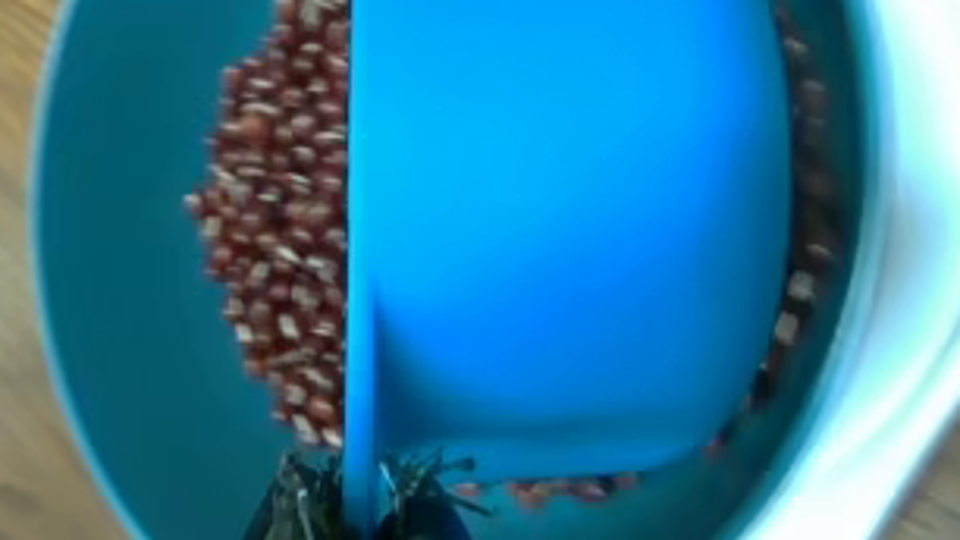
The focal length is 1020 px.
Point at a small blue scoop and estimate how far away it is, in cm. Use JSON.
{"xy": [569, 105], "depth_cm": 10.3}
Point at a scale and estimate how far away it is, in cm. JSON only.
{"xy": [927, 324], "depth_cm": 17.4}
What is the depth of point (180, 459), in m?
0.194
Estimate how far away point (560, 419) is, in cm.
10.9
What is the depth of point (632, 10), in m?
0.106
